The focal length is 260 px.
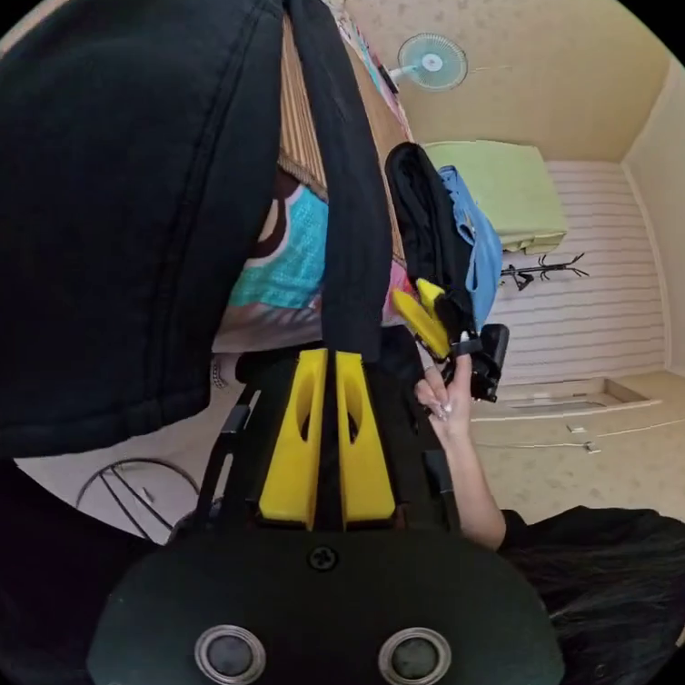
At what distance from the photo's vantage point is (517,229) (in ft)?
6.090

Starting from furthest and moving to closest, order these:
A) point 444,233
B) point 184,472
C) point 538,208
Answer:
point 538,208 → point 184,472 → point 444,233

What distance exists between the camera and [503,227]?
1887mm

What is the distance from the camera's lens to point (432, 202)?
46.9 cm

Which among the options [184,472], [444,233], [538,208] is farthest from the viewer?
[538,208]

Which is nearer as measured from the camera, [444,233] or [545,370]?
[444,233]

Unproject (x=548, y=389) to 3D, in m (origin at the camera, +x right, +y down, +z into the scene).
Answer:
(2.259, 0.467, 2.245)

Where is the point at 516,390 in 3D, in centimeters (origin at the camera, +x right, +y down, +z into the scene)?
(185.4, 47.4, 233.2)

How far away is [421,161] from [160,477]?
3.648 feet

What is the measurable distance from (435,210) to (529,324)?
2477mm

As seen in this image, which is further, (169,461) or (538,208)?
(538,208)

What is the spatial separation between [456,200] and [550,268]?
241.3 cm

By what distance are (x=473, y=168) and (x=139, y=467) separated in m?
3.023

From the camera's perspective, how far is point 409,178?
0.486 metres

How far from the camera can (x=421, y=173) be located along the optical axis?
47.7 cm

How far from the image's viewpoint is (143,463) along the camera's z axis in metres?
0.580

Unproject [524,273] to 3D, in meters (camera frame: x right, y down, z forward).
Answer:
(1.819, -0.722, 2.152)

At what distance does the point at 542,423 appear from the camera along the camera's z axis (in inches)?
57.57

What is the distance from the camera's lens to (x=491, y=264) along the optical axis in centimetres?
60.2

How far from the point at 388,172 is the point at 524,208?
2.215 meters

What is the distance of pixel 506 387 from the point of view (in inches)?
94.19

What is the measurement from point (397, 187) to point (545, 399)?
283.3cm
